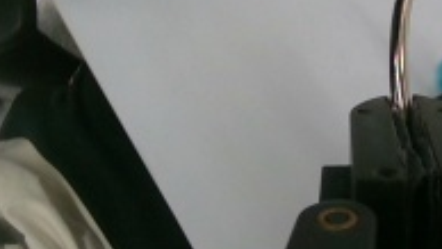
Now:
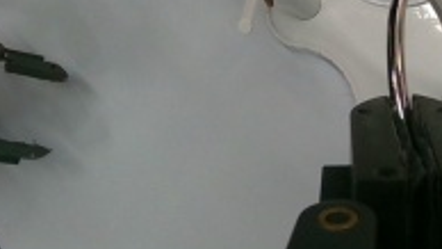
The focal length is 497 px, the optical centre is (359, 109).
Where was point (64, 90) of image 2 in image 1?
out of view
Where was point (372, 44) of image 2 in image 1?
out of view
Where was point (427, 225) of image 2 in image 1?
on the gripper
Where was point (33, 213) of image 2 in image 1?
out of view
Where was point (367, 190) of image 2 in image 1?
on the gripper
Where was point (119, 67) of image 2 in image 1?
out of view
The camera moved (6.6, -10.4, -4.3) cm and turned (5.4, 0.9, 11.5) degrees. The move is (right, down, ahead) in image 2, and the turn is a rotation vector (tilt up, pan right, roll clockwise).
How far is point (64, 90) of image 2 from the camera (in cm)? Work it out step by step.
Same point in image 1: out of view, so can't triangulate
Estimated depth ≈ 39.7 cm
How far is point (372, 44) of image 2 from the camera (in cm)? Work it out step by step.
Same point in image 1: out of view, so can't triangulate
Estimated depth ≈ 30.9 cm
